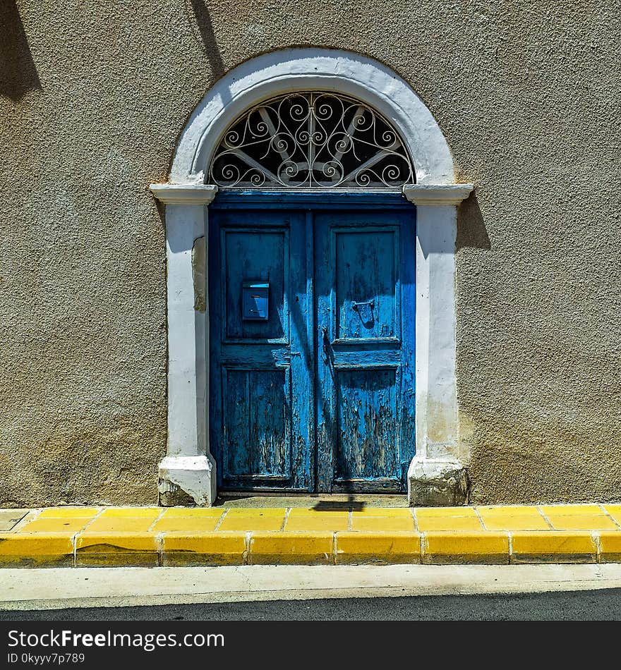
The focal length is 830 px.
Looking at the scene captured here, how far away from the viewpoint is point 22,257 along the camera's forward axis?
5.73 m

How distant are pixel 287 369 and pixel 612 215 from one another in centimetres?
246

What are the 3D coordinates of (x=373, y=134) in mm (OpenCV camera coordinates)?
(439, -1395, 5785)

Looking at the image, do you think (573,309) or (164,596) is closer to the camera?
(164,596)

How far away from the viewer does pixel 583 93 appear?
5582mm

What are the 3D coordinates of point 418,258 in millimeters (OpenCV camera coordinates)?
(744, -529, 5754)

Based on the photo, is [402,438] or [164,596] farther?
[402,438]

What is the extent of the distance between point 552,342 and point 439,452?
3.55 feet

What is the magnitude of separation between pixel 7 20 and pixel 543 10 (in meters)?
3.60

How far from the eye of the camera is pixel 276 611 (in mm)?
4359

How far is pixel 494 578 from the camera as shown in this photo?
484 centimetres

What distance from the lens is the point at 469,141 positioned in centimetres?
563

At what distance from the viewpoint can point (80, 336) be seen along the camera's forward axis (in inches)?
227

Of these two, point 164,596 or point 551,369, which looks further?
point 551,369

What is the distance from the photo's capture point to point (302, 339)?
19.3 feet

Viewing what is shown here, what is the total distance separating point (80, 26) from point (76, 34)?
64 millimetres

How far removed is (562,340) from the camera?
18.7ft

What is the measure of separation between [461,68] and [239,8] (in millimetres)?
1542

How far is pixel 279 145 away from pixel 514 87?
164 centimetres

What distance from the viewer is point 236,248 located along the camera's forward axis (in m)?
5.87

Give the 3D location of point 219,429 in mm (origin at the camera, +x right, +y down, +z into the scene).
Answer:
(-647, 677, 5938)
